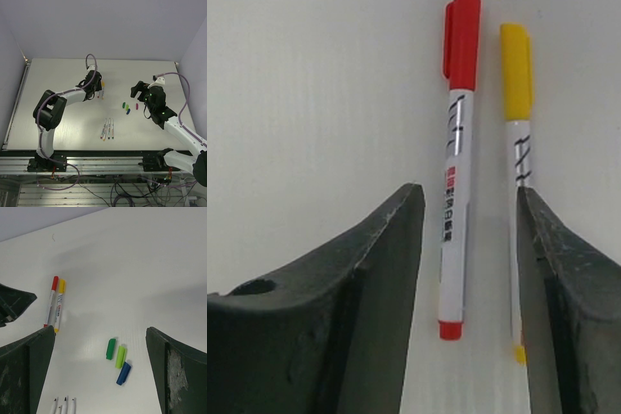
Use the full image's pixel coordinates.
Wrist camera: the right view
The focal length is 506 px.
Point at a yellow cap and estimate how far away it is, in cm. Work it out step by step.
Location: (517, 103)
Endpoints: (515, 24), (518, 119)
Apparent span = √((518 − 515)² + (119 − 24)²) = 95 px
Real span ≈ 4.1 cm
Depth = focal length × real span ÷ apparent span = 506 × 4.1 ÷ 95 = 21.8 cm
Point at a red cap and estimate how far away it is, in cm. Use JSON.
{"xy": [463, 42], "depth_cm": 20.8}
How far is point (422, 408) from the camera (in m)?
0.196
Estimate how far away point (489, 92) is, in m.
0.217
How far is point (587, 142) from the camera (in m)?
0.226
